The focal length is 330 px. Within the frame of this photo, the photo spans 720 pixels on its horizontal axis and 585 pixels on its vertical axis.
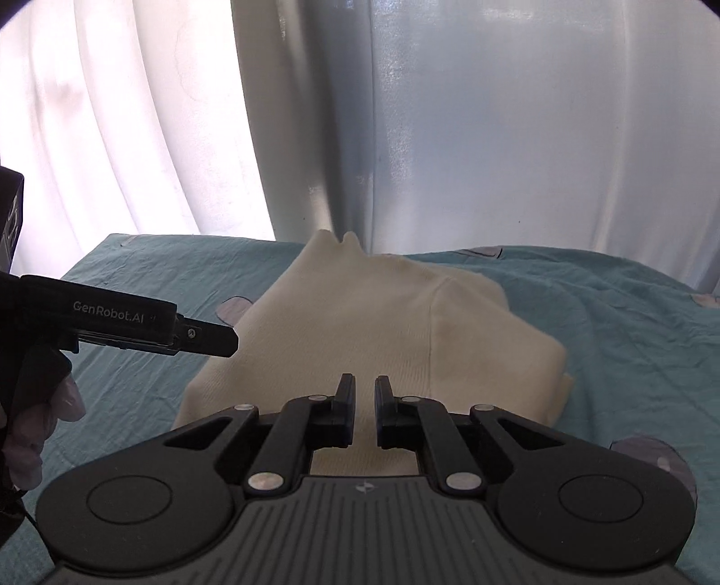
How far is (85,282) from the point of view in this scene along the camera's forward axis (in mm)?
449

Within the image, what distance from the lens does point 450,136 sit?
36.8 centimetres

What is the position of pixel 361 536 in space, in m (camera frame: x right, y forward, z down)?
(-0.001, 0.043, 0.036)

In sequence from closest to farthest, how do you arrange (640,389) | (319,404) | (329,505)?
(329,505)
(319,404)
(640,389)

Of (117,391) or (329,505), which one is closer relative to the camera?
(329,505)

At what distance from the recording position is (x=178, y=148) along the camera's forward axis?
1.442 ft

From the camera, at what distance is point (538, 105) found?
0.306 m

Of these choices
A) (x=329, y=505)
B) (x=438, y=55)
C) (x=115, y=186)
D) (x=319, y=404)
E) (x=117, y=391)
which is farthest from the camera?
(x=115, y=186)

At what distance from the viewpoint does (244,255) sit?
16.34 inches

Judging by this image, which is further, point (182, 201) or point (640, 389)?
point (182, 201)

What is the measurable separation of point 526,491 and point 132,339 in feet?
0.568

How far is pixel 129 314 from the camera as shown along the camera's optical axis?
5.37 inches

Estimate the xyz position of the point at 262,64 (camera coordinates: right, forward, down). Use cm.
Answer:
(-12.9, 31.5, -29.6)

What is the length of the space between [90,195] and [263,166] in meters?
0.498

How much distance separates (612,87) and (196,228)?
0.681 metres

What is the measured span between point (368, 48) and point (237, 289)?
0.328 meters

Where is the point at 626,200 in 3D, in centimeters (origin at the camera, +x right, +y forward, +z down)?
(34.7, 33.3, -14.3)

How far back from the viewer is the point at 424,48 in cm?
29.8

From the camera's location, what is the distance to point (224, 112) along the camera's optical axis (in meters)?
0.389

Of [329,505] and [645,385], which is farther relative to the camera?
[645,385]

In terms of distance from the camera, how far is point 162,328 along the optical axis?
148 millimetres

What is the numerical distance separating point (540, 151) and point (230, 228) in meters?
0.487

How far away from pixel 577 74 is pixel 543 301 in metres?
0.277
